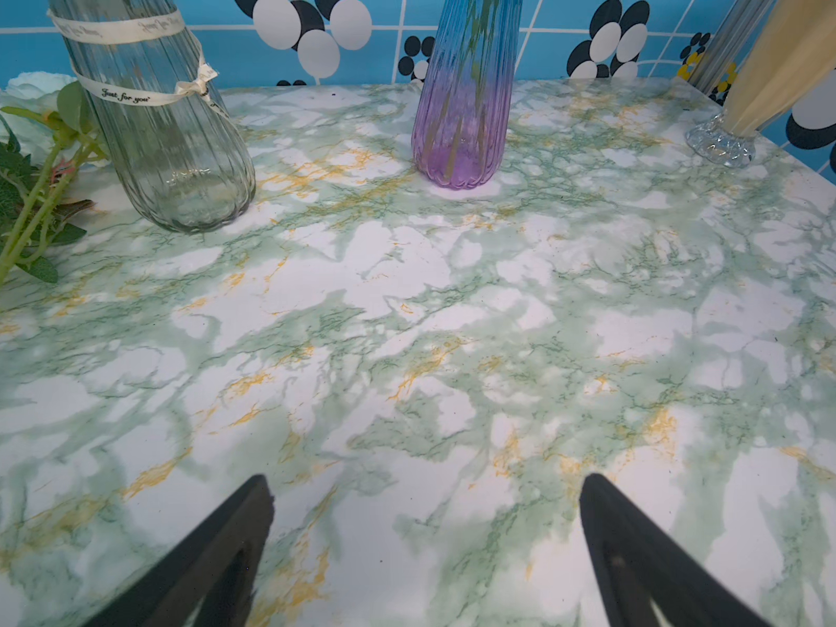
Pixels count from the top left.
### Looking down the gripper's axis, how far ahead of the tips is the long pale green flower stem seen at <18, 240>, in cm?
about 18.4 centimeters

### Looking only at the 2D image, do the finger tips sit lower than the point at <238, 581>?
no

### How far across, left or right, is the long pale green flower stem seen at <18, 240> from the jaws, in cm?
29.5 centimeters to the left

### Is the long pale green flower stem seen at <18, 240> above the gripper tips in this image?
yes

